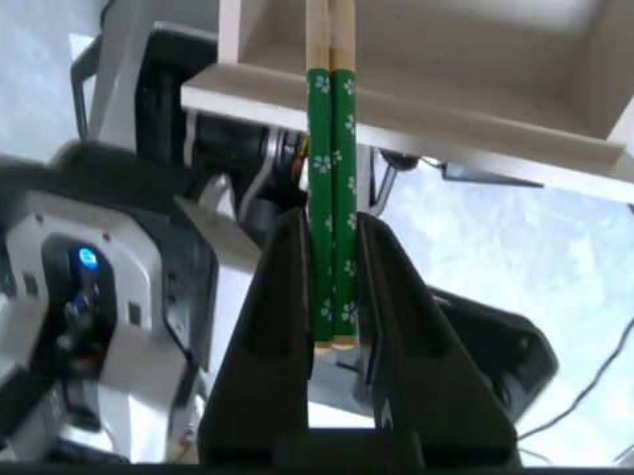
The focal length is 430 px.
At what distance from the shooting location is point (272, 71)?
385 millimetres

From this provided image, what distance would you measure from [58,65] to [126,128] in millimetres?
358

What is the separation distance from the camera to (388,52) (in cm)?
46.4

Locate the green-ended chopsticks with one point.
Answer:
[330,158]

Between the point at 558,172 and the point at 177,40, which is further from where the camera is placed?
the point at 177,40

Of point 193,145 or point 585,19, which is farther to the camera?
point 193,145

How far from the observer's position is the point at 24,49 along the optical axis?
91.5cm

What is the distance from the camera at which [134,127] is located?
0.740 m

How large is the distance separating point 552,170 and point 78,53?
3.144ft

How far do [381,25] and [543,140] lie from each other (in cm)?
21.5

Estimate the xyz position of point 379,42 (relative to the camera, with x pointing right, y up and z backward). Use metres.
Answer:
(0.067, 0.210, -0.464)

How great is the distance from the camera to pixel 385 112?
0.370 metres

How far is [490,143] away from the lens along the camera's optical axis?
0.358 m

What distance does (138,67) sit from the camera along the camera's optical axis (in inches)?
26.43

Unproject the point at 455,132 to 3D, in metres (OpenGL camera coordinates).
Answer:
(0.115, 0.088, -0.363)

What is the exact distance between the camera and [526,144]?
36.3 cm

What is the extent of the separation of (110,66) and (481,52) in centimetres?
56.1
